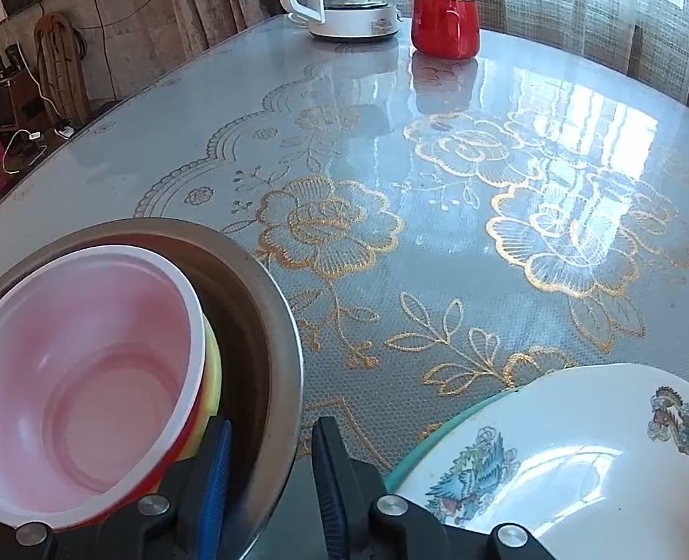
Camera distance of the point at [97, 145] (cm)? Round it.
35 cm
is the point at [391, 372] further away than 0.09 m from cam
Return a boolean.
True
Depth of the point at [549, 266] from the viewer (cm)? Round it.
22 cm
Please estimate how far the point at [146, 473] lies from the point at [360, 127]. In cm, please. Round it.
31 cm
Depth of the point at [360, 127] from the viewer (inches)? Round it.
13 in
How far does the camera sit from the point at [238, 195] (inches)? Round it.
10 in
